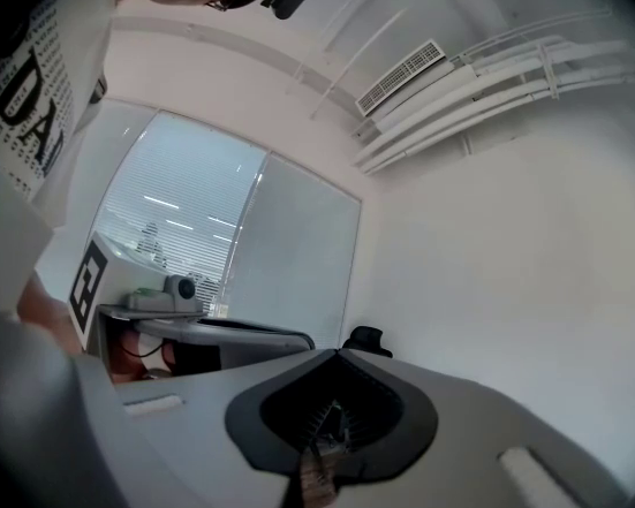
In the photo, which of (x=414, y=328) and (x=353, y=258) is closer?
(x=414, y=328)

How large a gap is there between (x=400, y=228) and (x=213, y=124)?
2209mm

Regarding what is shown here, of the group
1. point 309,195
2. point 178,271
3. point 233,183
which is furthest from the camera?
point 309,195

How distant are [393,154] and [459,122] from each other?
0.77 meters

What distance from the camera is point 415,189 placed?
5.789ft

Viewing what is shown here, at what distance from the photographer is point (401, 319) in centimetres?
148.6

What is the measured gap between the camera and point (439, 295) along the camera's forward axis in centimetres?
123.6

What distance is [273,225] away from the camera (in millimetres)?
1548

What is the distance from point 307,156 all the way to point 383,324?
6.524 feet

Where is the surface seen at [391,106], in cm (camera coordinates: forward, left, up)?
(133.3, -67.8, 146.5)

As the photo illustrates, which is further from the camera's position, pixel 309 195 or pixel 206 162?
pixel 309 195

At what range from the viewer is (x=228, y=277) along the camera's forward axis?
4.346 ft

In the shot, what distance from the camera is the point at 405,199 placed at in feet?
6.12

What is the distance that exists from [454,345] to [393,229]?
1.35m

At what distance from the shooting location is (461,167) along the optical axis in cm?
128.5

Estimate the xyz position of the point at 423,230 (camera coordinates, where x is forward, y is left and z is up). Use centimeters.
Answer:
(154.9, -105.5, 24.4)

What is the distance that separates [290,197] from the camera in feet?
5.42

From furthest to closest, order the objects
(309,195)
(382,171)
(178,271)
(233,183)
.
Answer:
1. (382,171)
2. (309,195)
3. (233,183)
4. (178,271)

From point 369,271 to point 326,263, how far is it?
0.58m

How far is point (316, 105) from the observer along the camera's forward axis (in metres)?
1.92

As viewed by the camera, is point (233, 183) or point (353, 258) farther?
point (353, 258)

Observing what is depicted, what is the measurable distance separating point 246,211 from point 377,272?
4.989 ft

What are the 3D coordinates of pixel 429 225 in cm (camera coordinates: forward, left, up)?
(150.5, -109.5, 29.9)
